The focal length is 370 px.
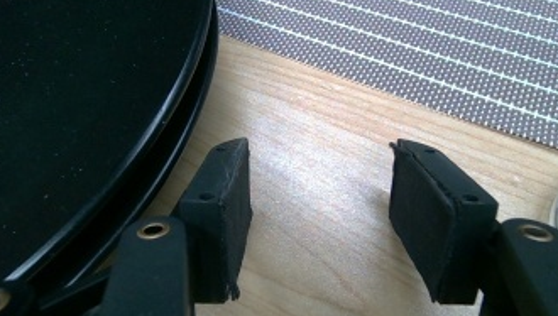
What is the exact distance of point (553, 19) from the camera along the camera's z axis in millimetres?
143

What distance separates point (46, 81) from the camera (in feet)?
0.399

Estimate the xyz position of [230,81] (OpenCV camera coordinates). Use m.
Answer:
(-0.018, -0.029, 0.141)

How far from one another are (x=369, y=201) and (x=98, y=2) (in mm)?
122

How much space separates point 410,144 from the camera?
9.1 centimetres

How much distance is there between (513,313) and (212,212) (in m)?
0.055

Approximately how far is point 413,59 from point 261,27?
6.3cm

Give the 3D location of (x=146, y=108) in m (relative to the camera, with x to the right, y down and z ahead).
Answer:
(-0.033, -0.012, 0.092)

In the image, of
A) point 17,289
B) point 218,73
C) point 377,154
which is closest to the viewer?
point 17,289

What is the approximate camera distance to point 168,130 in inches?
3.71

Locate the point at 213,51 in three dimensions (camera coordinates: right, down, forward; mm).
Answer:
(-19, -31, 109)

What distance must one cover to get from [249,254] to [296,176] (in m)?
0.028

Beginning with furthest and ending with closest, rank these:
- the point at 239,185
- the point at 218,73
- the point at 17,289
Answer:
the point at 218,73, the point at 239,185, the point at 17,289

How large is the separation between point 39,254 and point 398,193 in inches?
3.16

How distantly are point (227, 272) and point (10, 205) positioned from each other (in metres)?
0.065

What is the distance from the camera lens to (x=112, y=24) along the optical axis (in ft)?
0.431

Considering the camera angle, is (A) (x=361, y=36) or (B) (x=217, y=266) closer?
(B) (x=217, y=266)

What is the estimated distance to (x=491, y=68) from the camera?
13.3 centimetres

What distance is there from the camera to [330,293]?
99 millimetres

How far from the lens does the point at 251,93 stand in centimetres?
13.7

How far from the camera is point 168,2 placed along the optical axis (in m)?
0.122

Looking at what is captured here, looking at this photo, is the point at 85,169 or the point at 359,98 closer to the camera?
the point at 85,169

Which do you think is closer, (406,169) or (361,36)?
(406,169)
